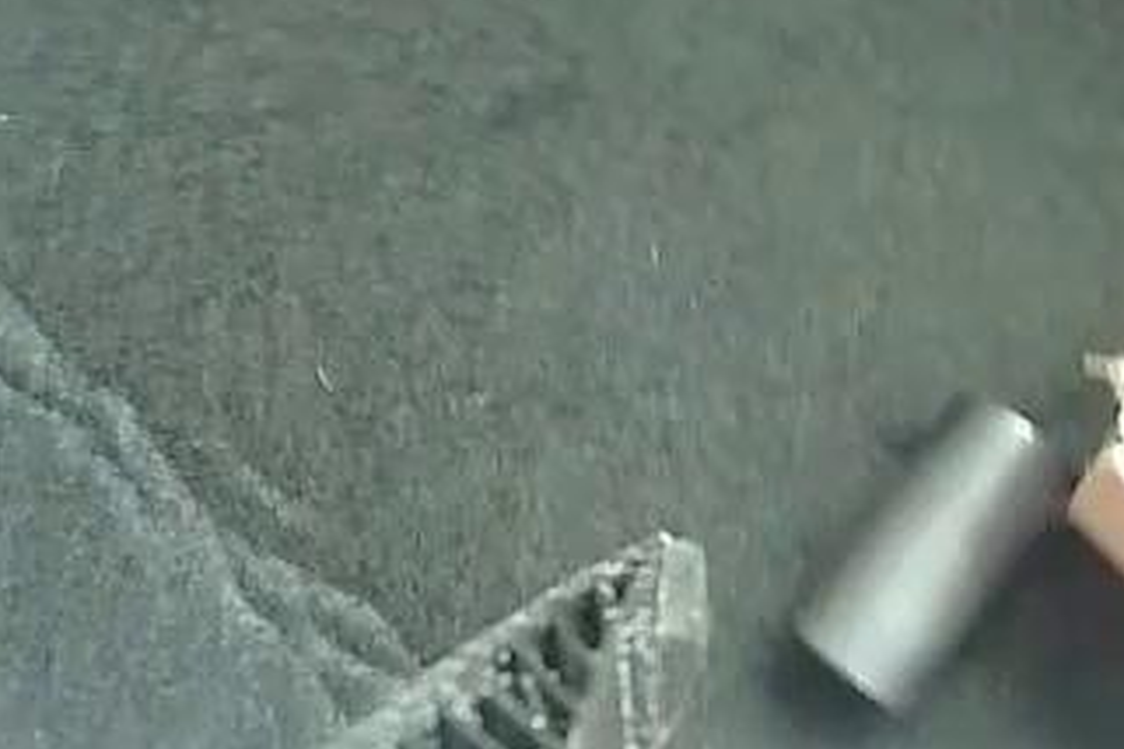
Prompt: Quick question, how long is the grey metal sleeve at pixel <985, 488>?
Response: about 3.5 centimeters

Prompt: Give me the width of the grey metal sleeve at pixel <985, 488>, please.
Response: about 1.5 centimeters

